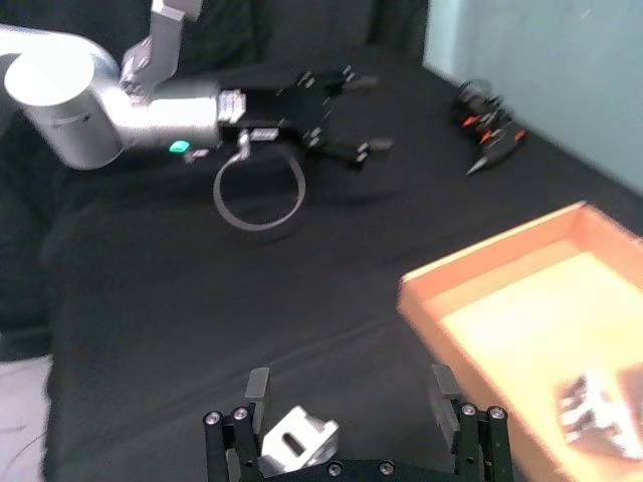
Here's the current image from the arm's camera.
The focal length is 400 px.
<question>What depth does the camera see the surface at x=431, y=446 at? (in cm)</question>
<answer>25.6 centimeters.</answer>
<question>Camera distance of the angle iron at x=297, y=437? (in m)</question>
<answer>0.251 meters.</answer>
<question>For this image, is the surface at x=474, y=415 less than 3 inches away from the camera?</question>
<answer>No.</answer>
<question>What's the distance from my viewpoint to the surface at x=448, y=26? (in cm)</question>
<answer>101.1 centimeters.</answer>
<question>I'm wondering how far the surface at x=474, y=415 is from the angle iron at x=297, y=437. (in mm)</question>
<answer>151 millimeters.</answer>
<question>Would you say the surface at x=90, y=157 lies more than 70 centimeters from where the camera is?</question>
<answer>No.</answer>
